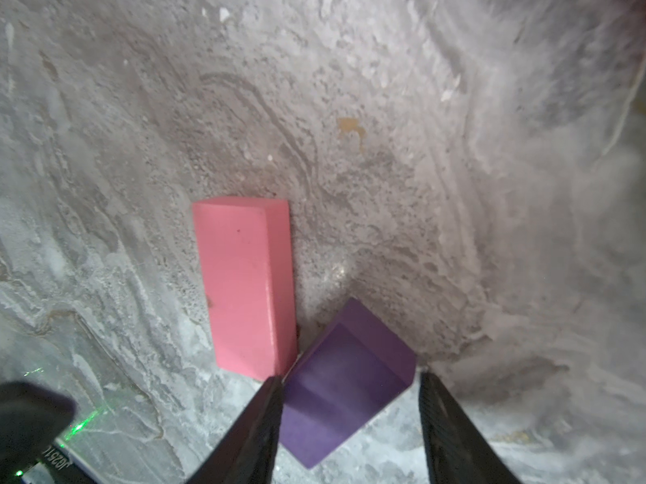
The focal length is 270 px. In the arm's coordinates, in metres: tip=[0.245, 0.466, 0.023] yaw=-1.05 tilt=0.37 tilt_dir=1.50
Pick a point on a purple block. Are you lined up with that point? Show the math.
Purple block: pixel (346, 377)
Spot straight below the gripper: (355, 392)
Gap right in the picture: about 0.000 m
Gap up in the picture: about 0.012 m
Picture right, in the arm's axes = (cos(yaw), sin(yaw)) = (cos(-1.05), sin(-1.05)) = (0.498, -0.867)
Picture up, in the arm's axes = (-sin(yaw), cos(yaw)) = (0.867, 0.498)
Move = gap right * picture right + gap up * picture up = 0.000 * (0.498, -0.867) + 0.012 * (0.867, 0.498) = (0.010, 0.006) m
New position = tip + move = (0.245, 0.466) + (0.010, 0.006) = (0.255, 0.472) m
Distance to move = sqrt(0.010^2 + 0.006^2) = 0.012 m
Lined up (within 0.02 m)? 0.012 < 0.02, so yes
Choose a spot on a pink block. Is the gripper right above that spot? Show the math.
Pink block: pixel (245, 283)
Spot straight below the gripper: (355, 392)
Gap right in the picture: about -0.034 m
Gap up in the picture: about 0.037 m
Picture right, in the arm's axes = (cos(yaw), sin(yaw)) = (cos(-1.05), sin(-1.05)) = (0.498, -0.867)
Picture up, in the arm's axes = (-sin(yaw), cos(yaw)) = (0.867, 0.498)
Move = gap right * picture right + gap up * picture up = -0.034 * (0.498, -0.867) + 0.037 * (0.867, 0.498) = (0.015, 0.048) m
New position = tip + move = (0.245, 0.466) + (0.015, 0.048) = (0.260, 0.514) m
Distance to move = sqrt(0.015^2 + 0.048^2) = 0.050 m
Lined up (within 0.02 m)? 0.050 >= 0.02, so no
